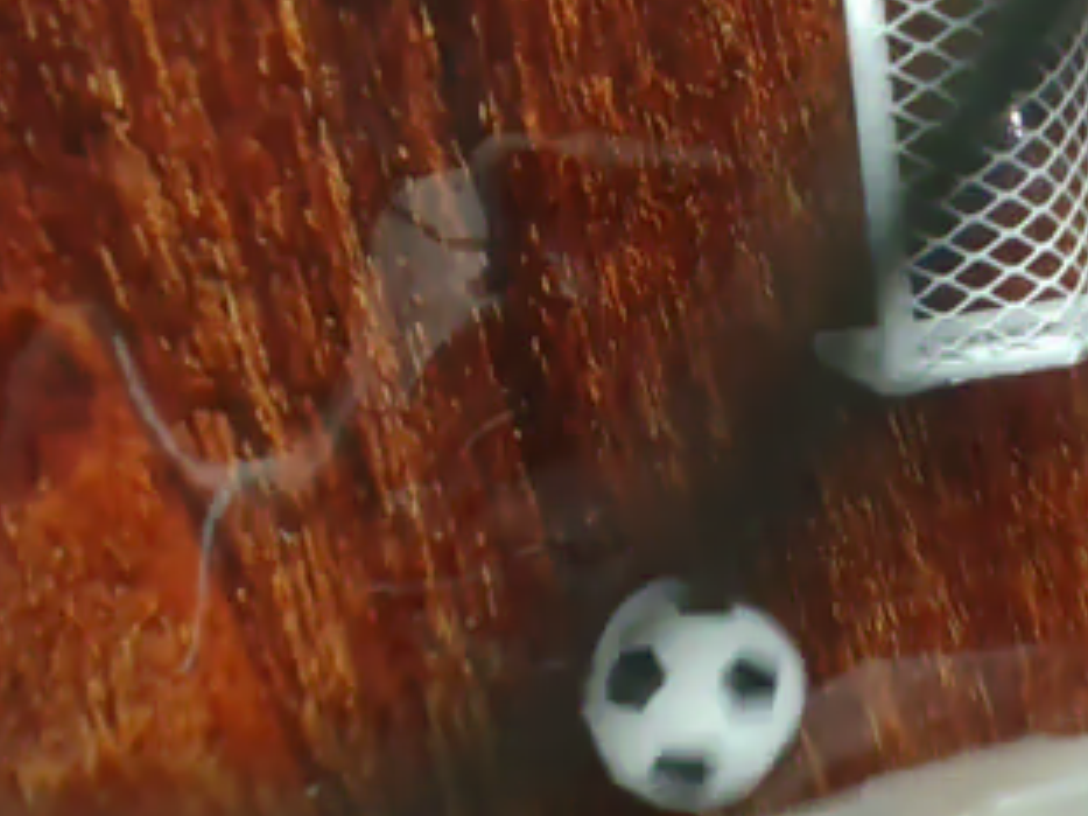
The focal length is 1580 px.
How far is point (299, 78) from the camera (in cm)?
25.4
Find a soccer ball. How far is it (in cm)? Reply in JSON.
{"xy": [694, 705], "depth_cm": 27.5}
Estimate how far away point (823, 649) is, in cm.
28.0
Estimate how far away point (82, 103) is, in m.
0.249
